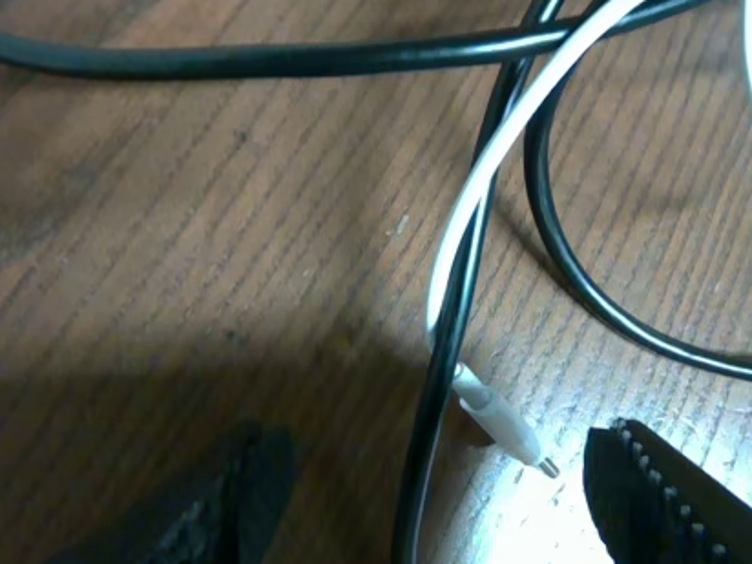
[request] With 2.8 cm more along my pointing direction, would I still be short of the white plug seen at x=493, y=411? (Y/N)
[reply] N
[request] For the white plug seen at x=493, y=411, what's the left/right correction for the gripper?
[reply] right: 0.010 m
